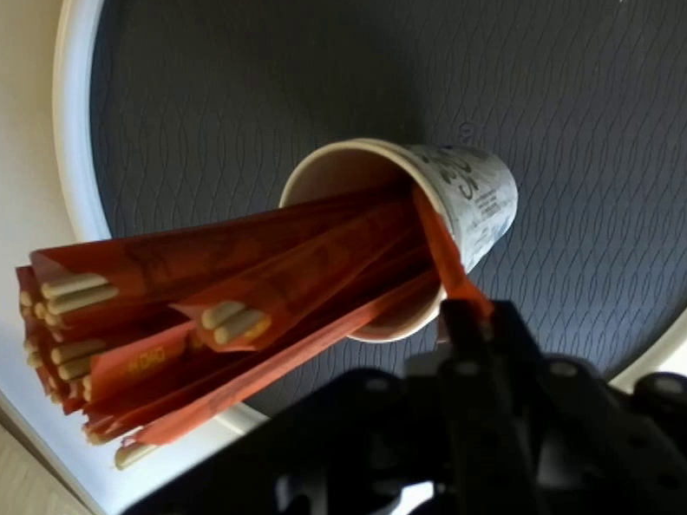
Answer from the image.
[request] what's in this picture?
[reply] a paper cup stuffed with chopsticks in red-orange wrappers sits on a round dark grey surface with a white rim, with a black gripper at the bottom edge.
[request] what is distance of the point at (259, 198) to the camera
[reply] It's roughly 0.370 metres from the lens.
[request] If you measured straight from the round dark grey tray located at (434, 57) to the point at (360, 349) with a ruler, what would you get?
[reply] Close to 0.181 metres.
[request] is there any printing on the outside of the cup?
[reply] yes, dark printing
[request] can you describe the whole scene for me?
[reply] a pale paper cup with dark printing holds a bunch of wooden chopsticks in red-orange paper sleeves. it's on a dark grey, wavy-textured round surface with a white rim. a black gripper reaches in from the bottom right, close to one of the wrappers.
